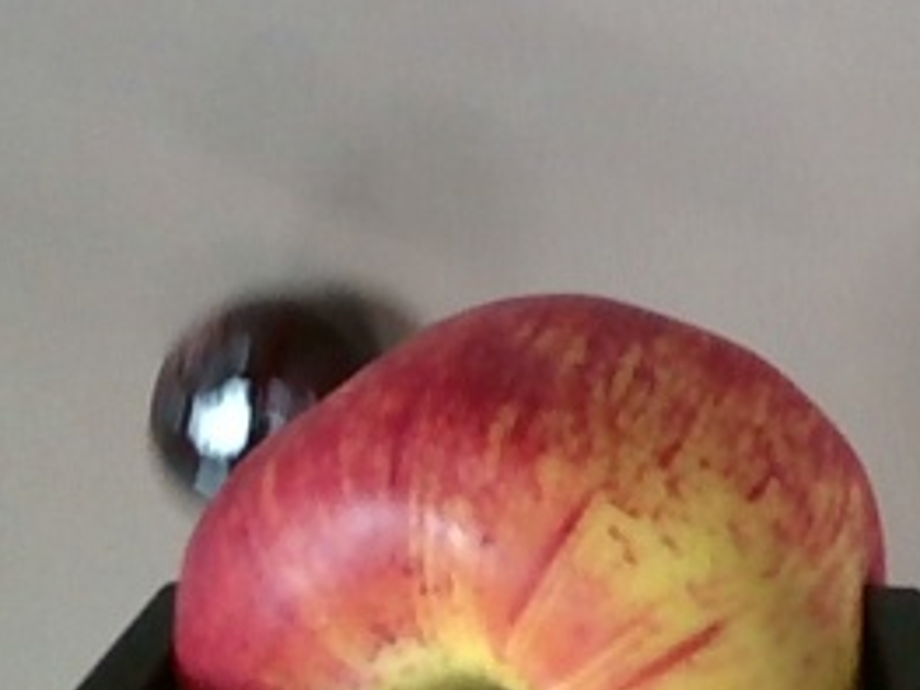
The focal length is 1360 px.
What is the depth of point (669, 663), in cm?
11.2
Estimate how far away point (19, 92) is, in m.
0.404
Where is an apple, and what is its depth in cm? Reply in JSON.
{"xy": [522, 600], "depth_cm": 11.3}
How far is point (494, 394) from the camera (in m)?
0.123
